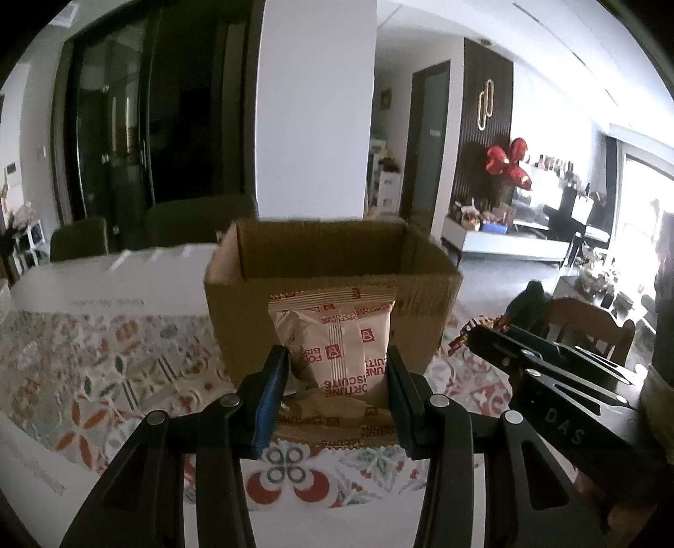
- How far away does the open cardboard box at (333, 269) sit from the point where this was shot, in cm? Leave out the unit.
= 35.4
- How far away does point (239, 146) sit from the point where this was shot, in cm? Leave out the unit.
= 119.5
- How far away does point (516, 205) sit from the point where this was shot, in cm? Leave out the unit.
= 221.7
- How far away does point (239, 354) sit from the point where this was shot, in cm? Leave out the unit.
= 23.0
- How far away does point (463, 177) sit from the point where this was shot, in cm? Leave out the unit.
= 210.4
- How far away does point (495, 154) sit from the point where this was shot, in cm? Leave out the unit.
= 186.9
